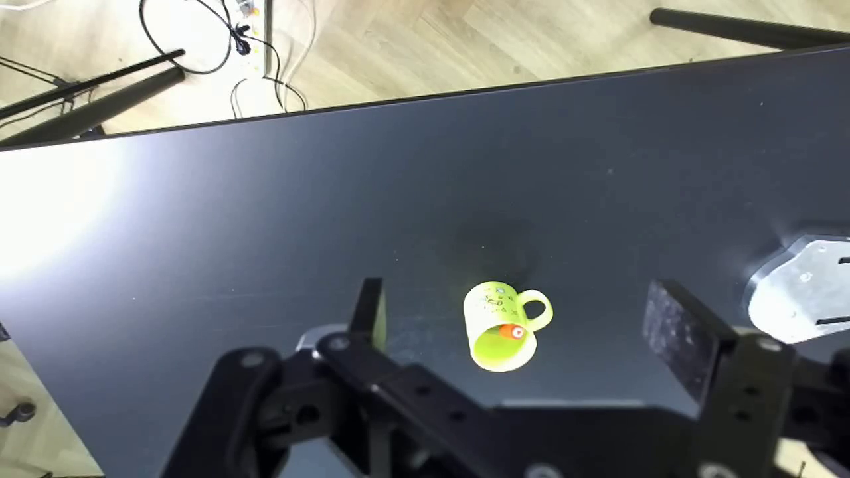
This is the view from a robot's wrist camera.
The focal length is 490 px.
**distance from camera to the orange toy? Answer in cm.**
Looks like 61.8 cm.

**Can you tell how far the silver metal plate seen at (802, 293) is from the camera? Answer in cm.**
Somewhere near 72.4 cm.

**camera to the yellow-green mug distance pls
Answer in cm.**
69.1 cm, roughly.

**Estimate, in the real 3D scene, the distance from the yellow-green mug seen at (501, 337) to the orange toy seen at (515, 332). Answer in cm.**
Roughly 7.7 cm.

